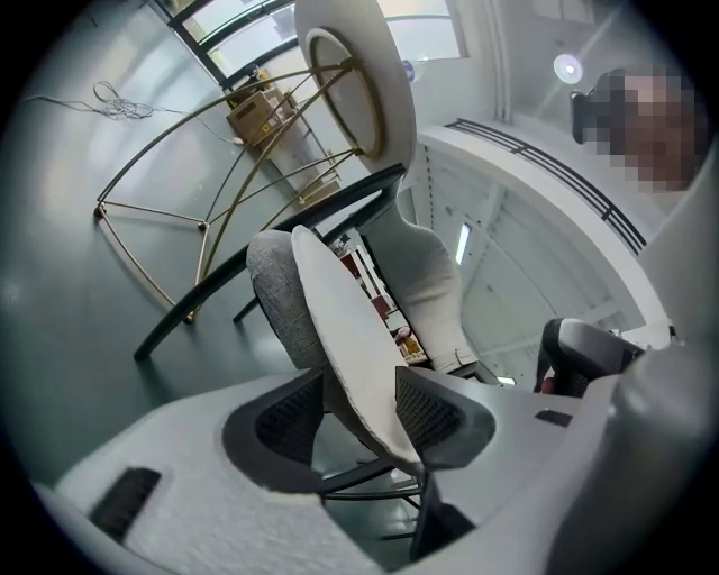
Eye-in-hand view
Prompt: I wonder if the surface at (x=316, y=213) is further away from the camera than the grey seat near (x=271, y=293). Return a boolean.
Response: true

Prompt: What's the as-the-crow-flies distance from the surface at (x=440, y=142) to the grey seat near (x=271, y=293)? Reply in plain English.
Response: Estimated: 3.1 m.

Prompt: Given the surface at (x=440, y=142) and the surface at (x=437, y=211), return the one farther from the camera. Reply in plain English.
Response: The surface at (x=437, y=211), by depth.

